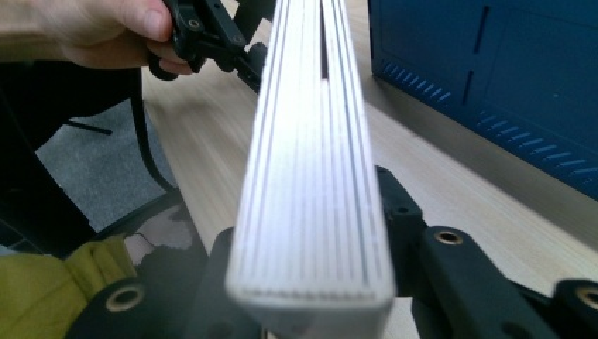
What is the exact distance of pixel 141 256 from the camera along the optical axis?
256 millimetres

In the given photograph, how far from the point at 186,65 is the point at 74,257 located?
0.211 m

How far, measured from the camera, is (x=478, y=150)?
0.607 ft

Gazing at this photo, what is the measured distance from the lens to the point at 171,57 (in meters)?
0.216

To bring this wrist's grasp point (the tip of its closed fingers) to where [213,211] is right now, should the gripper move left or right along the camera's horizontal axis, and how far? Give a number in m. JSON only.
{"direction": "left", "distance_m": 0.065}

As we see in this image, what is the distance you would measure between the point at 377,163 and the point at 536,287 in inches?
3.94

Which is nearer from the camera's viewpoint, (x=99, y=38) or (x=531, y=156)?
(x=531, y=156)

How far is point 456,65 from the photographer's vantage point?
0.578ft

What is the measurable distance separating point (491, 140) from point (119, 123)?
5.945 feet

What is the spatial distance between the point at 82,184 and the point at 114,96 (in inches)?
16.74

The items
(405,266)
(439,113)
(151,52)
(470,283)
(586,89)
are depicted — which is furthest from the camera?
(151,52)

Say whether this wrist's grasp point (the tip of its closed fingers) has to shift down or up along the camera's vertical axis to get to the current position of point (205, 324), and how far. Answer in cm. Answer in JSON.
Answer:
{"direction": "down", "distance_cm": 1.8}

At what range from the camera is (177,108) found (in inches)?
11.38

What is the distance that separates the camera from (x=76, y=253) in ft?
0.952

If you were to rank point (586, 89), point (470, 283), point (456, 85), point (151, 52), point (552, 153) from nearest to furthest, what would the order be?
point (470, 283)
point (586, 89)
point (552, 153)
point (456, 85)
point (151, 52)

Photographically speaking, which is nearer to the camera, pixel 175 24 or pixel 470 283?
pixel 470 283

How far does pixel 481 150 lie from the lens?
0.184m

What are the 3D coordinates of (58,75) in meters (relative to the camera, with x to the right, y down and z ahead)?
(-0.946, -0.368, 1.199)

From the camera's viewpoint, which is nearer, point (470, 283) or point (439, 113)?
point (470, 283)

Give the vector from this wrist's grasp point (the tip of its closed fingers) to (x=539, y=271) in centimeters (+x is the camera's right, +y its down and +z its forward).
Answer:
(10.1, 4.0, 2.7)

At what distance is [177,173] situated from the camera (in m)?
0.235

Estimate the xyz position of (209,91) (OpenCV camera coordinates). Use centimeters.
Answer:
(-8.5, -7.5, 29.4)

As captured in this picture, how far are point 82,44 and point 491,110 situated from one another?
27.4 cm

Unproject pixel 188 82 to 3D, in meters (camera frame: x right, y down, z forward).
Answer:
(-0.113, -0.088, 0.313)

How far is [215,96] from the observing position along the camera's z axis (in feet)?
0.937

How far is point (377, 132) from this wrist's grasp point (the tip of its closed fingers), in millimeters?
115
